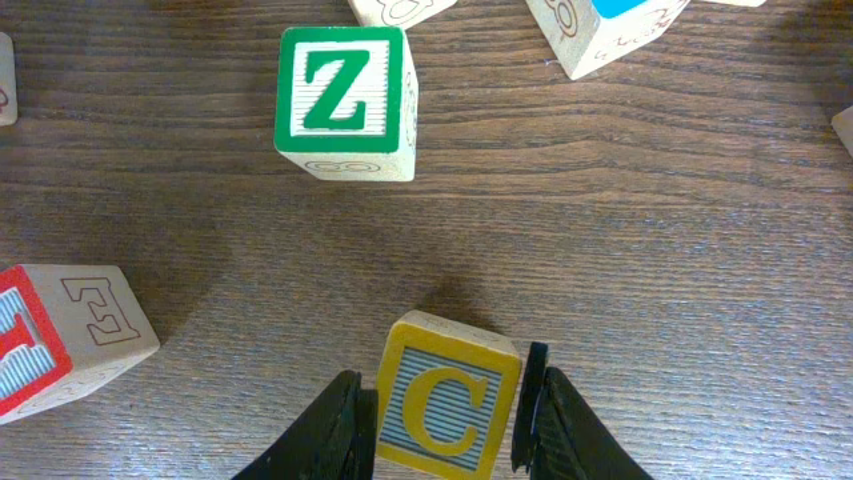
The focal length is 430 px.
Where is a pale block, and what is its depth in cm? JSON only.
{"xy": [596, 31], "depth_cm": 10.1}
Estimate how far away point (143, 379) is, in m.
0.13
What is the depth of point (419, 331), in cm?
9.5
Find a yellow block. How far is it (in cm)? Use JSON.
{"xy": [451, 364], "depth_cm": 9.4}
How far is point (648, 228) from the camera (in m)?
0.12
